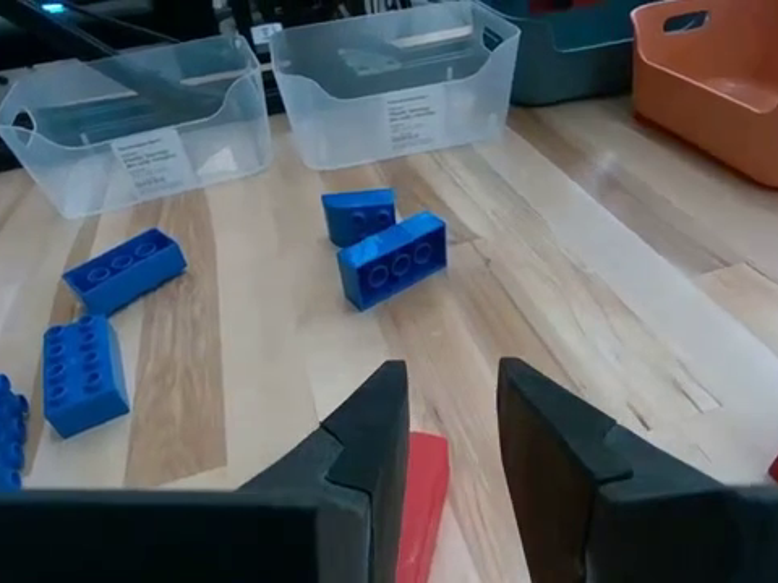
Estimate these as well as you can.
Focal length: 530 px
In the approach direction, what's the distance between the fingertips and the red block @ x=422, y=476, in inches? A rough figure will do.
I'd say 2 inches.
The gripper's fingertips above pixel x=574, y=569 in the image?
Yes.
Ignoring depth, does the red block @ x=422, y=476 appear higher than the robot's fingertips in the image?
No.
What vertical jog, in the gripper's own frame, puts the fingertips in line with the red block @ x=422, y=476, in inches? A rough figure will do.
It's 3 inches down.
